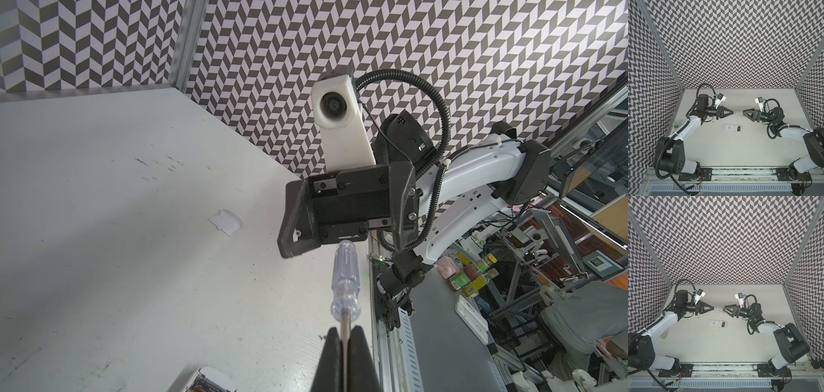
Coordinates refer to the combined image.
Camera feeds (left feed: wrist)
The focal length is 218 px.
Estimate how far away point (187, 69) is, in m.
0.65
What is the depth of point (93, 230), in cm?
28.8
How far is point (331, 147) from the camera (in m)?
0.20
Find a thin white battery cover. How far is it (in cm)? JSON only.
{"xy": [226, 222], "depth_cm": 42.3}
